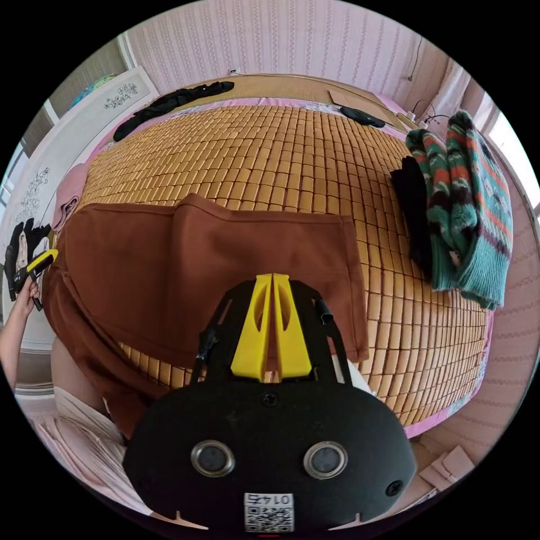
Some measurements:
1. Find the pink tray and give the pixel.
No pink tray in view, so I can't say.
2. In this picture, how far from the camera is the surface at (347, 286), in centimetres?
18.5 cm
3. Camera distance of the bamboo mat near (264, 152), in centimetres?
25.1 cm
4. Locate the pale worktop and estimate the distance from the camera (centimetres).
I can't answer that: there isn't a pale worktop in the photo.
5. Estimate, in the real 3D scene, the distance from the surface at (229, 276) to the surface at (321, 189). (Unit: centimetres)
19.6 cm
